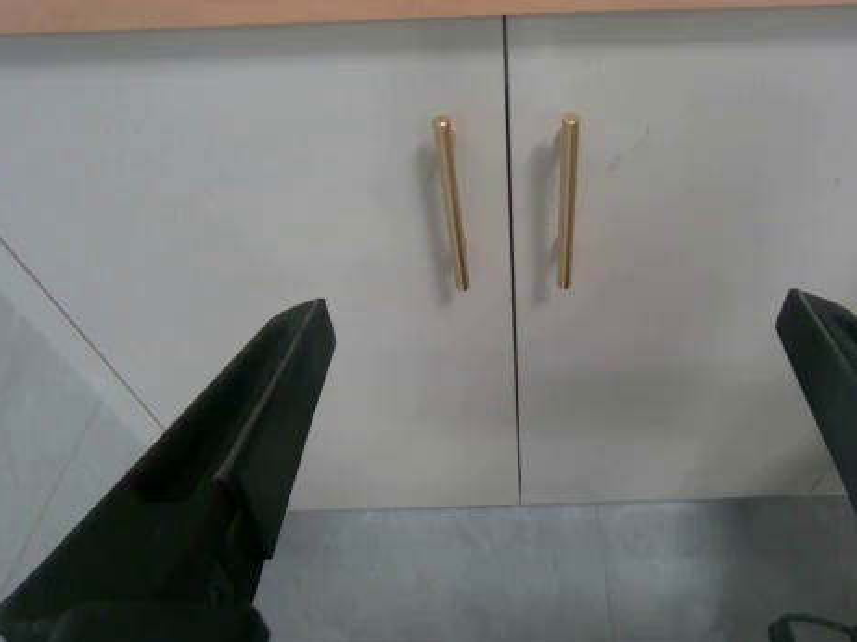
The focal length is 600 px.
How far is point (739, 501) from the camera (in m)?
0.92
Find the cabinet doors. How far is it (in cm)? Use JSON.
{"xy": [294, 223], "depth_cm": 43.8}
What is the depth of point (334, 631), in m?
0.79
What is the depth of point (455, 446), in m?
0.68
